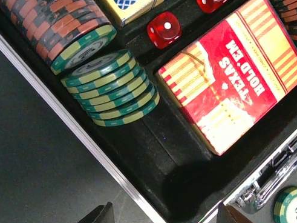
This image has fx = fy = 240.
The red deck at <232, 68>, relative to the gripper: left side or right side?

right

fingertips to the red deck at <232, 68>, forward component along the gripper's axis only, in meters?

0.081

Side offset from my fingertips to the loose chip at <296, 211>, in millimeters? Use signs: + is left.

-104

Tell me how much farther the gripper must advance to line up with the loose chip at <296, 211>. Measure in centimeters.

7.4

